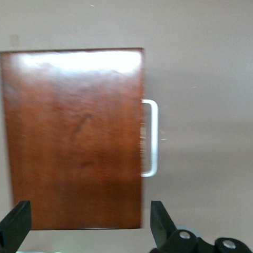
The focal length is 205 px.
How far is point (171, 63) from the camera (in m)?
0.56
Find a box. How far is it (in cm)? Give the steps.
Position in the image: (74, 140)
Edge pixels: (77, 49), (81, 229)
Size in the image = √((81 - 77)² + (229 - 49)²) = 180 px
Physical size ≈ 33.9 cm
Distance from the camera = focal length · physical size / size in the image = 205 · 33.9 / 180 = 38.6 cm
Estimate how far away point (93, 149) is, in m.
0.38
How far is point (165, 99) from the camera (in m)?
0.57
